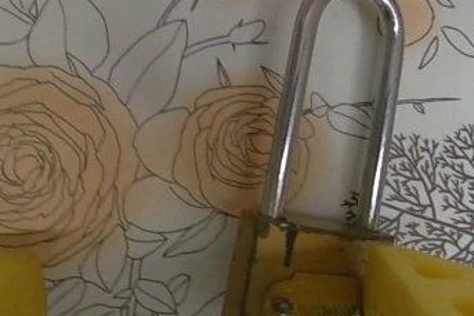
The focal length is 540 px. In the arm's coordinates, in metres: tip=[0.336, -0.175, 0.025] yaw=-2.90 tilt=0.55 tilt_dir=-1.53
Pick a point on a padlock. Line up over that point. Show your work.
Padlock: at (297, 315)
Where the gripper would land: (194, 262)
Gap right in the picture ~ 0.016 m
Gap up in the picture ~ -0.005 m
Picture right, in the arm's axes = (cos(yaw), sin(yaw)) = (cos(-2.90), sin(-2.90)) = (-0.971, -0.239)
Picture up, in the arm's axes = (-sin(yaw), cos(yaw)) = (0.239, -0.971)
Move = gap right * picture right + gap up * picture up = 0.016 * (-0.971, -0.239) + (-0.005) * (0.239, -0.971) = (-0.017, 0.001) m
Goal = tip + move = (0.336, -0.175) + (-0.017, 0.001) = (0.319, -0.174) m
Length of the move = sqrt((-0.017)**2 + 0.001**2) = 0.017 m
Lined up before moving (within 0.02 m)? 0.017 < 0.02, so yes
